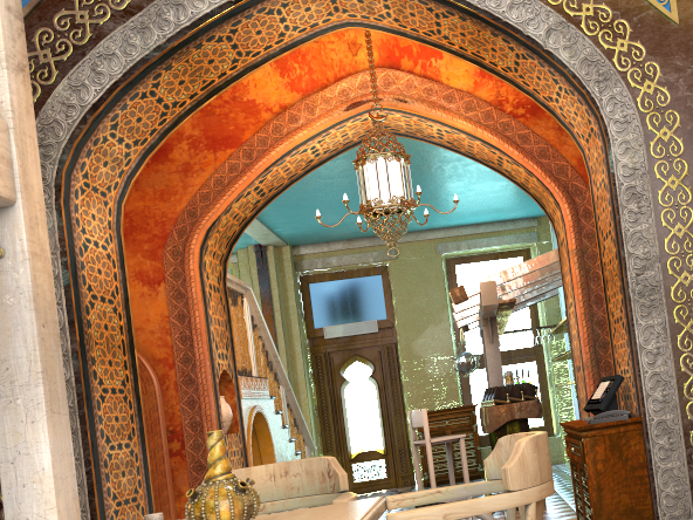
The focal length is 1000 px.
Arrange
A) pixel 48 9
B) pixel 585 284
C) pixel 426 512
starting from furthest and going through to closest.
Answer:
pixel 585 284 → pixel 48 9 → pixel 426 512

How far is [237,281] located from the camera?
1207 cm

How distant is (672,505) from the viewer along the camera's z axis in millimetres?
6358

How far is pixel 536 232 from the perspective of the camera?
17.8 meters

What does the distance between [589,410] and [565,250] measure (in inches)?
128

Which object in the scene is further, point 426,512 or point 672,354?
point 672,354

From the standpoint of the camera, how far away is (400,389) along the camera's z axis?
17.8m

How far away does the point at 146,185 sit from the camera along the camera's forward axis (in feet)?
34.6

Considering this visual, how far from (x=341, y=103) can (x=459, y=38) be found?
107 inches

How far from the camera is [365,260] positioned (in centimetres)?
1804

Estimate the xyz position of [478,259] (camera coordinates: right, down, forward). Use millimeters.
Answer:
(2288, -34, 17996)

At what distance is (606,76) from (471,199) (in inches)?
350

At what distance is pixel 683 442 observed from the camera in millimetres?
6417

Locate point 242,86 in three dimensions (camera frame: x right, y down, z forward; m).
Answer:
(-0.95, -1.65, 10.43)

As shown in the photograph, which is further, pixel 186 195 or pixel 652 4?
pixel 186 195

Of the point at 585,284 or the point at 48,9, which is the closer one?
the point at 48,9

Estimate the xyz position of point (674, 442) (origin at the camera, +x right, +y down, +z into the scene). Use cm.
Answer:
(219, 122, 643)

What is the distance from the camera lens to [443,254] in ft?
59.0

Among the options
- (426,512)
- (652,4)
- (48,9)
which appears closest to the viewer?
(426,512)

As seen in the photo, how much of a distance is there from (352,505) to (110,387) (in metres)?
4.19

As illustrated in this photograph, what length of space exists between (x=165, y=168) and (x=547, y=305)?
888 centimetres

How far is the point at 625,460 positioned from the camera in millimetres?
6629

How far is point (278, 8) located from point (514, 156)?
3.34 metres
